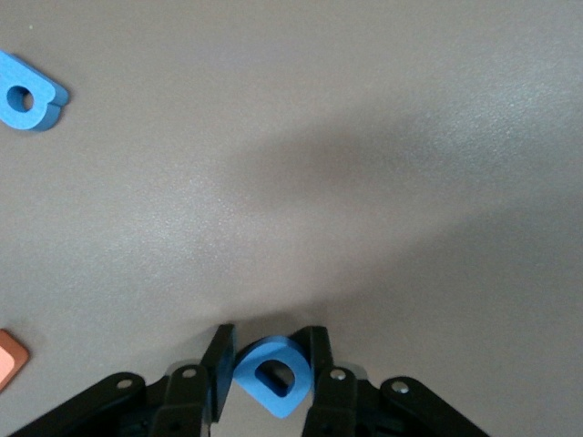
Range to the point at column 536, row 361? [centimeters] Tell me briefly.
Roughly 15.4 centimeters.

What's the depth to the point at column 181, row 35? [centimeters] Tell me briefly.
Approximately 14.9 centimeters.

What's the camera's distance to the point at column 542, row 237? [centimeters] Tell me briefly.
About 15.0 centimeters from the camera.

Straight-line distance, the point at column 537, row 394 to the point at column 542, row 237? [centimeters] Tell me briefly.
Approximately 7.0 centimeters.

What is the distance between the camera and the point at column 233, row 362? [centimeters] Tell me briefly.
15.6 centimeters from the camera.

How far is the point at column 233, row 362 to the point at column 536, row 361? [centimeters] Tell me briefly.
Straight line: 13.4 centimeters.

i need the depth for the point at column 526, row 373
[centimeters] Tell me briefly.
About 15.5 centimeters.

